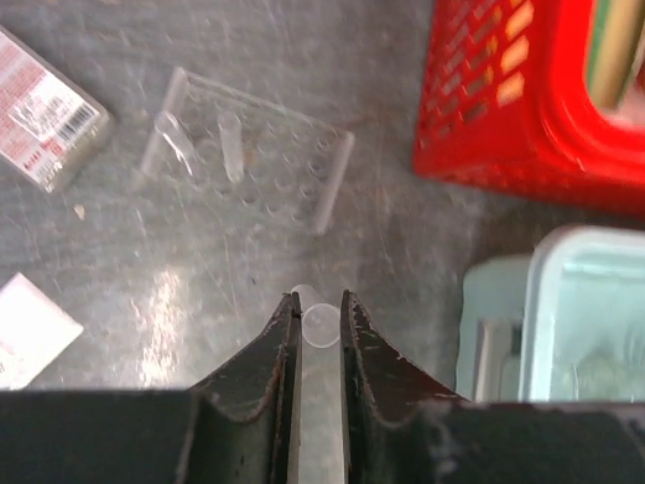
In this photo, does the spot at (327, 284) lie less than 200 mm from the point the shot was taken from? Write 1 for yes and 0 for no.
0

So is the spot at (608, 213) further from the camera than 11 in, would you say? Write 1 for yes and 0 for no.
1

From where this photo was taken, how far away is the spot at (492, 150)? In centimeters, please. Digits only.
23

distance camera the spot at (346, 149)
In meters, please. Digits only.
0.38

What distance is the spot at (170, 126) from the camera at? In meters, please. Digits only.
0.36

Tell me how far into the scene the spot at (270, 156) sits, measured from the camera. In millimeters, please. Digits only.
371

